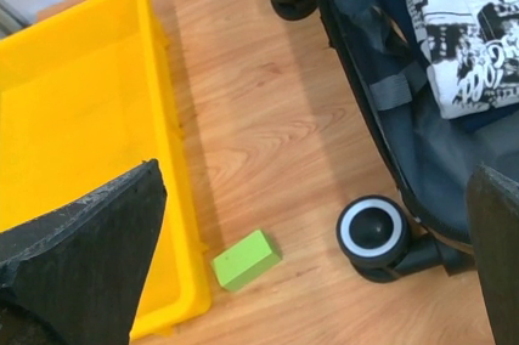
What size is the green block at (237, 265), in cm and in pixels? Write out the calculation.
Real size ≈ 5.2 cm
Edge pixels: (218, 279), (271, 243)
Size in the image = √((271 - 218)² + (279 - 243)²) = 64 px
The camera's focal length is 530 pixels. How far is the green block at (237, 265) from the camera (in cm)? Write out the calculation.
Depth = focal length × real size / size in the image = 530 × 5.2 / 64 = 43.1 cm
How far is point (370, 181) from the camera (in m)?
0.453
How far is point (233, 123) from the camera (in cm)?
52.1
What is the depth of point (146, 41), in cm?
52.1
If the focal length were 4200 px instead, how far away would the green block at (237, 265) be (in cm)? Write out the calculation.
Depth = focal length × real size / size in the image = 4200 × 5.2 / 64 = 341.2 cm
